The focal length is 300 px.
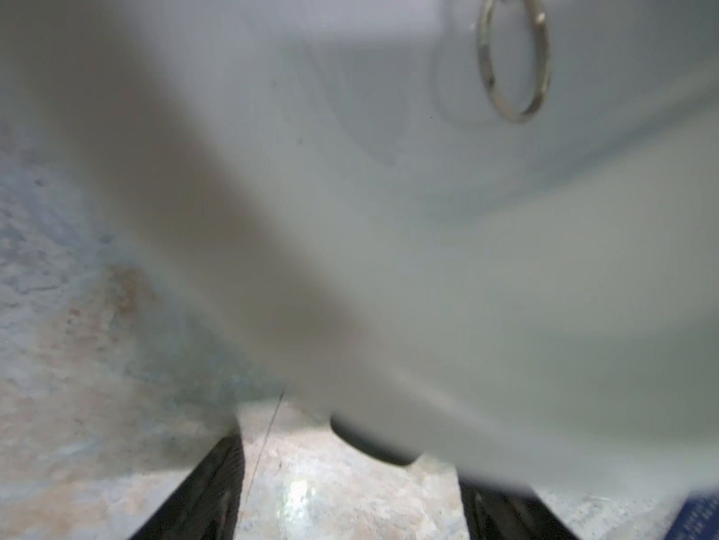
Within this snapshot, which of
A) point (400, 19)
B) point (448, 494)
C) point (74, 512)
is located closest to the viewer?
point (400, 19)

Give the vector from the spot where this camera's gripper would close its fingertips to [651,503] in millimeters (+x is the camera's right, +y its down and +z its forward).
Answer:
(140, 50, 50)

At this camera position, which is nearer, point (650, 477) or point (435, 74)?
point (435, 74)

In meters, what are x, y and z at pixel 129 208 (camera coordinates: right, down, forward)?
(-0.055, -0.014, 0.070)

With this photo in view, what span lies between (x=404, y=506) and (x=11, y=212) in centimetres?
14.7

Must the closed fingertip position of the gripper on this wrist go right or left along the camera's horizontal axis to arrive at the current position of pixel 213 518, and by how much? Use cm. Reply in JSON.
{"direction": "left", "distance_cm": 3.4}

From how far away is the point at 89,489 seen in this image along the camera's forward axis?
0.091 metres

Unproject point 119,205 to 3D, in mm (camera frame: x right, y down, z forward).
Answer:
(-57, -14, 70)

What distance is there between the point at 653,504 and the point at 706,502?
1.9 cm

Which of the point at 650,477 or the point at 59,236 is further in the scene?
the point at 650,477

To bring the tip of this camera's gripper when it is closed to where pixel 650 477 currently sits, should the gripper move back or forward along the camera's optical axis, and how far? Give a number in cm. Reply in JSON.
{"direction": "forward", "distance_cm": 4.4}

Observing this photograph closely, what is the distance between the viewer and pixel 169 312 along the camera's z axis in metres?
0.079

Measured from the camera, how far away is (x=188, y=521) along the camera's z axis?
2.44 inches

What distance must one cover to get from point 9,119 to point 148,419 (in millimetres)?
77

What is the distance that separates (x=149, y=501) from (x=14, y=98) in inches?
4.35

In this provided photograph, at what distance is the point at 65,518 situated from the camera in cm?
9.2

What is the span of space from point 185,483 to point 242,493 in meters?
0.040

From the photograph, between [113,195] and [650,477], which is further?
[650,477]

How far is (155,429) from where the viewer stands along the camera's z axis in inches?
3.48

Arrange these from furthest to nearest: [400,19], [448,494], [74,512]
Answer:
[448,494] → [74,512] → [400,19]

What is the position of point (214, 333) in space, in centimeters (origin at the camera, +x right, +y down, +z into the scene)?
(-4.1, 1.7, 8.3)

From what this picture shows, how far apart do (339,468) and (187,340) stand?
0.218ft

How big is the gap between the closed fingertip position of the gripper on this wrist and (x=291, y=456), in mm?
22

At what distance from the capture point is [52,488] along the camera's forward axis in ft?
0.290

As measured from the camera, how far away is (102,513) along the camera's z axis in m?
0.094

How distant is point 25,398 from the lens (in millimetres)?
79

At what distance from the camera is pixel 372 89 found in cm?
7.0
